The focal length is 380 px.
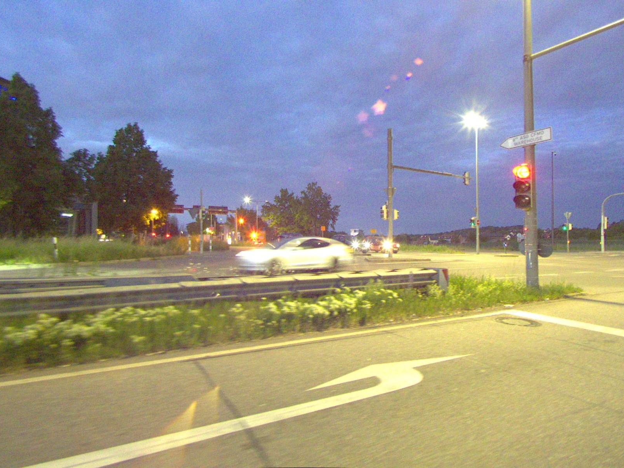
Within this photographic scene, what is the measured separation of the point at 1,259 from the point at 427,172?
2385 cm

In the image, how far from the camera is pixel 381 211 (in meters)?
24.2

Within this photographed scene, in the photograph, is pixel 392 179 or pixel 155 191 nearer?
pixel 392 179

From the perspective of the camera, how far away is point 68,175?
29.0 m

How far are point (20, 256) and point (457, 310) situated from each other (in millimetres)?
16328

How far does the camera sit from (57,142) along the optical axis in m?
28.4

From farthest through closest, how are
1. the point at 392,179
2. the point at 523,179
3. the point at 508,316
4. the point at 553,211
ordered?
the point at 553,211 → the point at 392,179 → the point at 523,179 → the point at 508,316

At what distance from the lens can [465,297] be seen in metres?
8.33

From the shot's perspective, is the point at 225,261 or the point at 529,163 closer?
the point at 529,163

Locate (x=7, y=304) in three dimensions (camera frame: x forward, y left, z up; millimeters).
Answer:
(4544, 3641, -811)

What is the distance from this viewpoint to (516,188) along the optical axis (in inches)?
412

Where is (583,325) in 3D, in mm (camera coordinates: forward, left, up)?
(6702, -4700, -1520)

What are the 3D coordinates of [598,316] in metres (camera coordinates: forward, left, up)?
(7.60, -5.63, -1.55)

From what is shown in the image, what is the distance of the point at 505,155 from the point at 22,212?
1415 inches

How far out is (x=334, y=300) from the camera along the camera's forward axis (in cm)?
744

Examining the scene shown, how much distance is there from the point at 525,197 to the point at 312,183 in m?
62.5

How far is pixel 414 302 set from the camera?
7.81 m

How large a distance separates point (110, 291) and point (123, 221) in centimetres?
3710

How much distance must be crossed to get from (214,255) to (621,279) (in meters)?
20.6

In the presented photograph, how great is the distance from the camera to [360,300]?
6.89 m

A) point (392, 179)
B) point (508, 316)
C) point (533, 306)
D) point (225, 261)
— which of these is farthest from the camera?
point (392, 179)

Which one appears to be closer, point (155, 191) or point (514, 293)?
point (514, 293)

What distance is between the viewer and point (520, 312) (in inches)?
303
